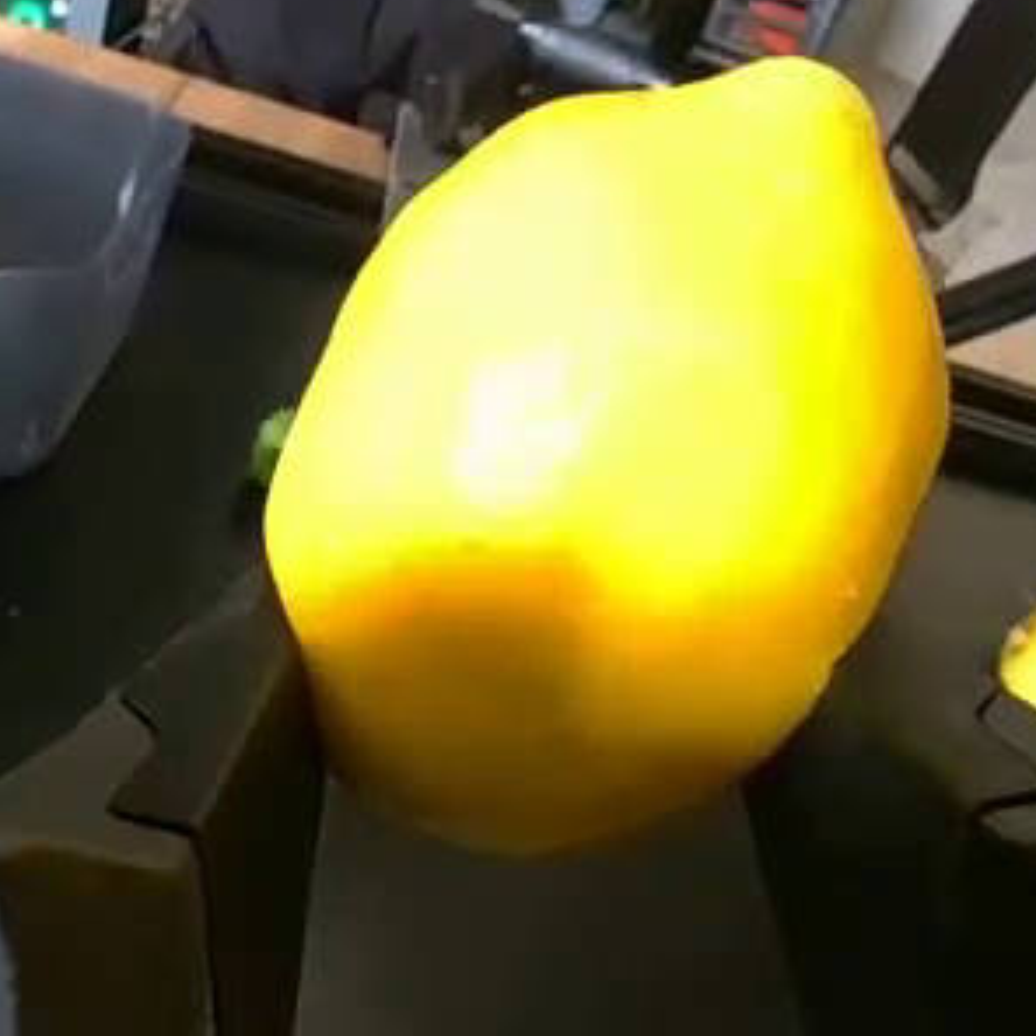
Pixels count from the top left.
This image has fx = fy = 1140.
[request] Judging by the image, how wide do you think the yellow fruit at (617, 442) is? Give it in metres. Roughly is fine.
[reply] 0.05
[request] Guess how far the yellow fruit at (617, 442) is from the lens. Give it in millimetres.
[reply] 72
